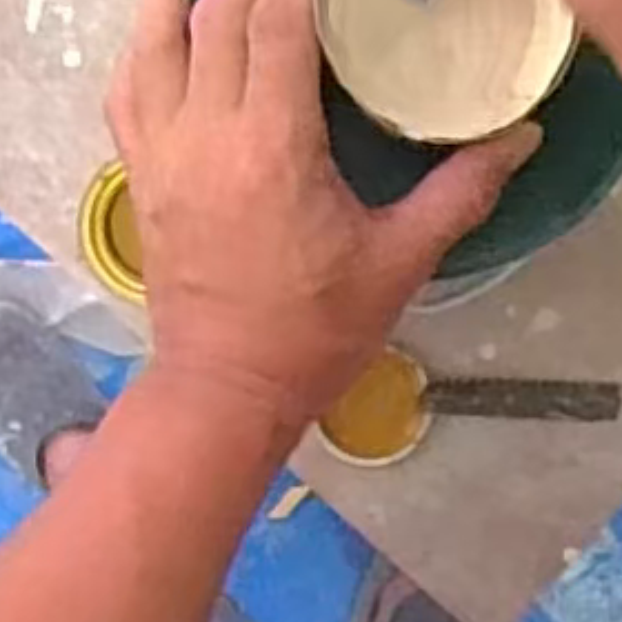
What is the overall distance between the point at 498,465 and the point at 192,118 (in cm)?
30.4

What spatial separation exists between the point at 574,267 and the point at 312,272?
0.275m

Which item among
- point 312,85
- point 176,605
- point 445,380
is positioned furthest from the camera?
point 445,380

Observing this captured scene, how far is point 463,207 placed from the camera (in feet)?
1.416

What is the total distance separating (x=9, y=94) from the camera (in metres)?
0.658

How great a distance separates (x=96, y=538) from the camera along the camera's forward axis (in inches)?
14.46

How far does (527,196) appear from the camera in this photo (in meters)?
0.454

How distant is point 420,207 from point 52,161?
281 mm

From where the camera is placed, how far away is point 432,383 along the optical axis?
2.149 ft

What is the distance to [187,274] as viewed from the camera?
42.5cm

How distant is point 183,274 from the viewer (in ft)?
1.399

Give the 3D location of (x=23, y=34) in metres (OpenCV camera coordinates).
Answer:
(-0.144, -0.139, 0.658)

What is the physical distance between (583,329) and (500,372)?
0.047 meters

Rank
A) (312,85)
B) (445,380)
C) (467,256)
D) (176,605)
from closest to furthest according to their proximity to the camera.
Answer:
1. (176,605)
2. (312,85)
3. (467,256)
4. (445,380)

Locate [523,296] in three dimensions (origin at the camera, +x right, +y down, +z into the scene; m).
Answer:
(0.106, -0.007, 0.658)

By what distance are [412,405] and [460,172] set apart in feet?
0.795

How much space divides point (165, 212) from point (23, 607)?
144 millimetres

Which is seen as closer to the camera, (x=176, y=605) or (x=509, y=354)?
(x=176, y=605)

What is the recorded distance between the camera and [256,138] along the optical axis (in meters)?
0.412

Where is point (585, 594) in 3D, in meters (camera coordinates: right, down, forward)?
(0.253, 0.260, 1.223)

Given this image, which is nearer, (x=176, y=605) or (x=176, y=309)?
(x=176, y=605)

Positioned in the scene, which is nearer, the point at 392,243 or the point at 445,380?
the point at 392,243

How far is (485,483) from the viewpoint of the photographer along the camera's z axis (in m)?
0.661
